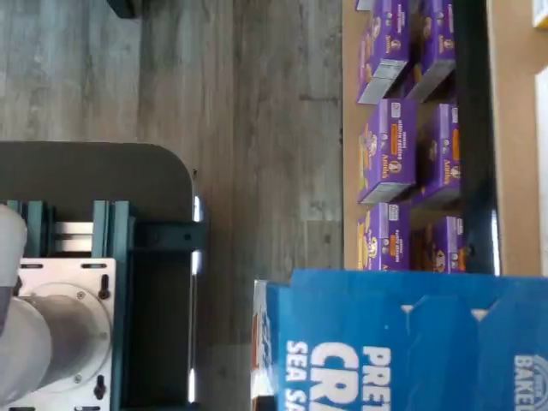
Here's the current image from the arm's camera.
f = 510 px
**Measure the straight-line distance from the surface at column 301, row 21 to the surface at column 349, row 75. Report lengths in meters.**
About 0.189 m

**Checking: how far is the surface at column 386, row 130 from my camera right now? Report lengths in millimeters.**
About 823 mm

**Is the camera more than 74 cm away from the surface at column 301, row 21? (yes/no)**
Yes

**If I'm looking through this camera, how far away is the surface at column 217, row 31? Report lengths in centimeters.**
About 113.3 cm

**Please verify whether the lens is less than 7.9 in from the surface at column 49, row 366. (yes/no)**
No

